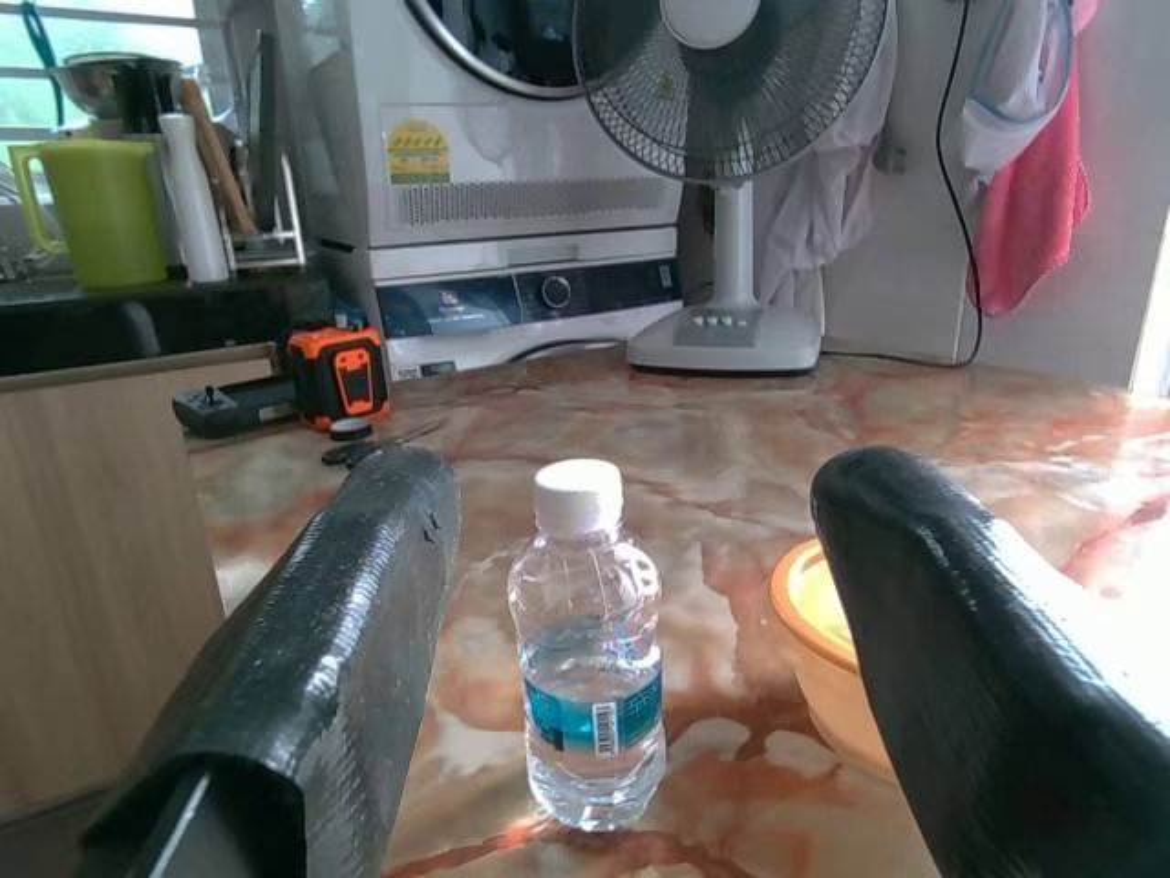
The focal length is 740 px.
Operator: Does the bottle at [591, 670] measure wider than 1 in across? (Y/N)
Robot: Y
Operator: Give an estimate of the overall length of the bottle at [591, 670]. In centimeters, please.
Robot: 13.4 cm, roughly.
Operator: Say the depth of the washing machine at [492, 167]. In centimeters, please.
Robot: I'd estimate 108.5 cm.
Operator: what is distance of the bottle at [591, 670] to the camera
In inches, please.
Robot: That's 9.5 in.
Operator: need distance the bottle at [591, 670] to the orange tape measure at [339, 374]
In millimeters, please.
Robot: Approximately 551 mm.
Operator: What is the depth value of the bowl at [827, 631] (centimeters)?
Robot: The depth is 27.8 cm.
